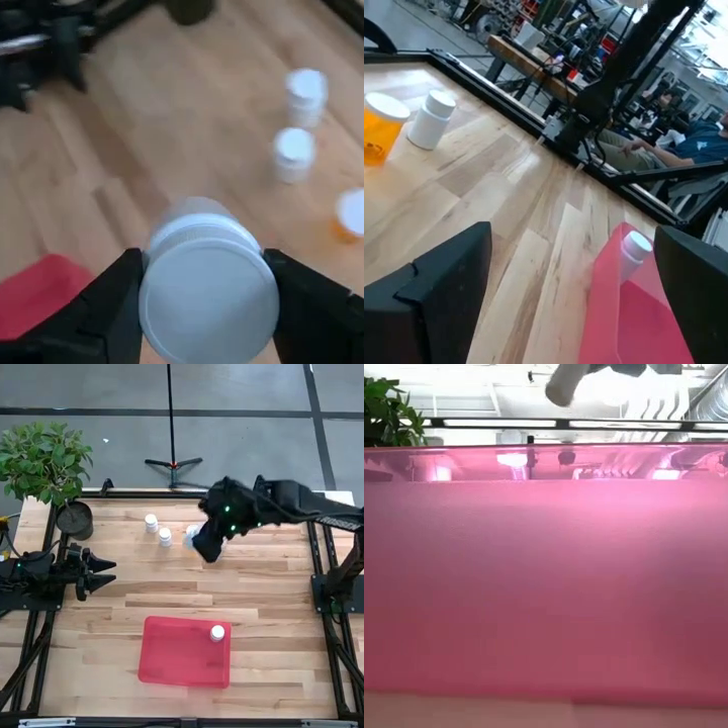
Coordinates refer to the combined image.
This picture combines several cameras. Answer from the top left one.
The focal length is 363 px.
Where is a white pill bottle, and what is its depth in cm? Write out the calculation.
Pixel: (204, 292)
Endpoints: (151, 240), (261, 349)
Span in pixels = sqrt((261 - 151)**2 + (349 - 240)**2) = 155 px
True span ~ 3.9 cm
Depth = focal length * true span / span in pixels = 363 * 3.9 / 155 = 9.1 cm
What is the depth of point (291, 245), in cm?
41.0
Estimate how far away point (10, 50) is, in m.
0.360
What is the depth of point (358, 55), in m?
0.454
